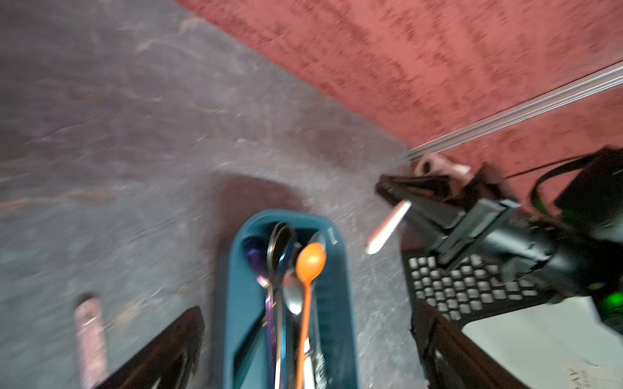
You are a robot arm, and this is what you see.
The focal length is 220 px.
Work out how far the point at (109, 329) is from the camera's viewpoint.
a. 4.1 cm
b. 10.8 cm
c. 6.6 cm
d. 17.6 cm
d. 17.6 cm
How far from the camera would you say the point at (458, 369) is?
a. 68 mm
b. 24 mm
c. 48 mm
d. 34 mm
a. 68 mm
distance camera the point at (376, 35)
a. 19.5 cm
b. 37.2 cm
b. 37.2 cm
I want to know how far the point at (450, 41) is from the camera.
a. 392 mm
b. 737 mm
a. 392 mm
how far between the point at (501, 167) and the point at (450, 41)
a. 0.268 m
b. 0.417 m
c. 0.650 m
b. 0.417 m
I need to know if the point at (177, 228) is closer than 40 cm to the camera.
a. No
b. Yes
b. Yes
